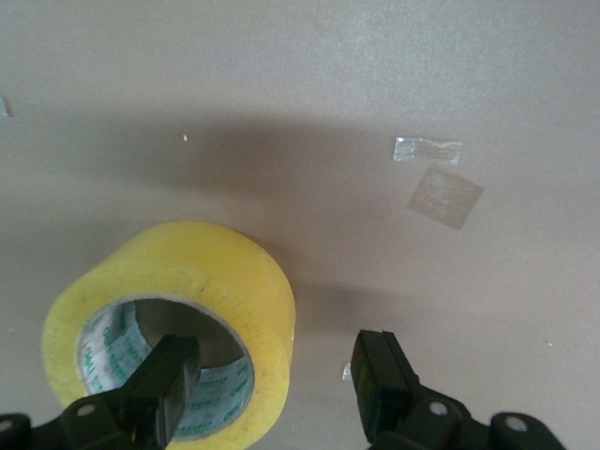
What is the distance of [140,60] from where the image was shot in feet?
0.52

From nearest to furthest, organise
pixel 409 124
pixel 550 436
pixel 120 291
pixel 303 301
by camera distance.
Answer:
1. pixel 550 436
2. pixel 120 291
3. pixel 409 124
4. pixel 303 301

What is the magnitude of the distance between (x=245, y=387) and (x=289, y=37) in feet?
0.52

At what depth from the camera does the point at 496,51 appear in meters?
0.15

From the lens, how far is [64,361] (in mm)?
150

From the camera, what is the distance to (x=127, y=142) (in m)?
0.17

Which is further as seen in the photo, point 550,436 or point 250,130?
point 250,130

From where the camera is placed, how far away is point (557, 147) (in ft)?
0.54

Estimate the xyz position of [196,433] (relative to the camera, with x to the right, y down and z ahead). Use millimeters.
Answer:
(-49, 96, 167)

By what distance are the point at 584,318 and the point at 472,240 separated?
8.0 centimetres

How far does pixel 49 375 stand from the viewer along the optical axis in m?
0.15

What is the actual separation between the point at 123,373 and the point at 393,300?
141 millimetres

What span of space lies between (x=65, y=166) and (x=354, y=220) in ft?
0.47

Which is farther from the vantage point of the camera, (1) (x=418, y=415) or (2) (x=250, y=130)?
(2) (x=250, y=130)

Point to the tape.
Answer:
(188, 310)

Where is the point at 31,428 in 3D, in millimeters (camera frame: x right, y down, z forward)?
(-71, 53, 95)

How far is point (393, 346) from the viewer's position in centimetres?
13.8

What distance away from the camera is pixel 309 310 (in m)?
0.20
